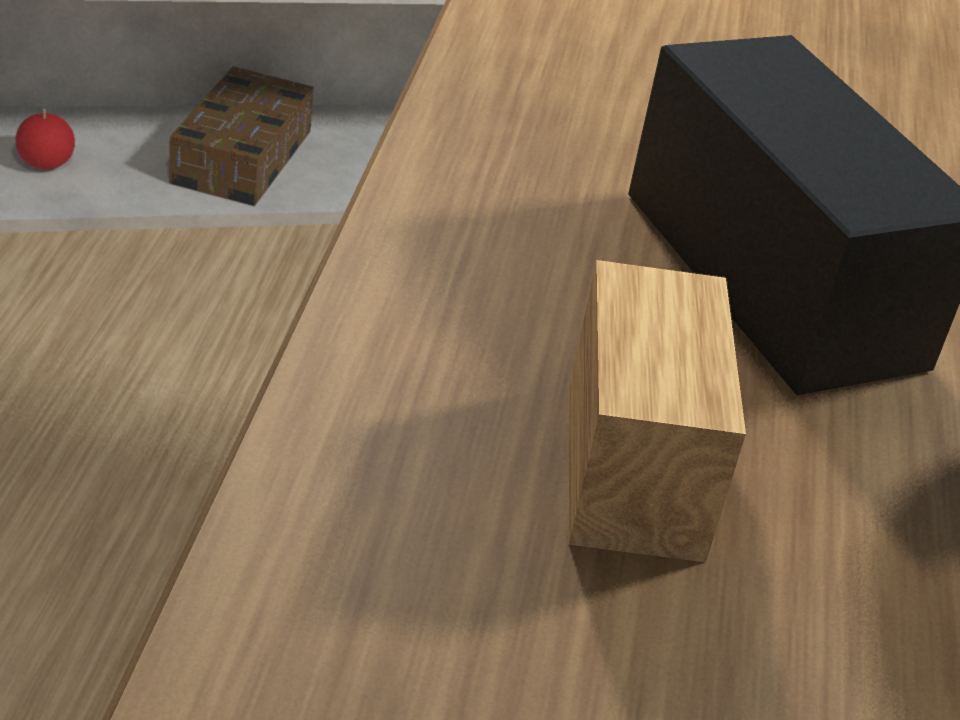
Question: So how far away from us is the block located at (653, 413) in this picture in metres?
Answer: The block located at (653, 413) has a depth from the camera of 0.301 m.

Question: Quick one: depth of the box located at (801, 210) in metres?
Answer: The distance between the lens and the box located at (801, 210) is 0.354 m.

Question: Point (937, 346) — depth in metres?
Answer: Measured from the camera, point (937, 346) is 0.376 m away.

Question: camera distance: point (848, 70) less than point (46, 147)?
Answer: Yes

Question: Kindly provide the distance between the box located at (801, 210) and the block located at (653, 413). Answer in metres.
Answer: The distance of the box located at (801, 210) from the block located at (653, 413) is about 0.079 m.

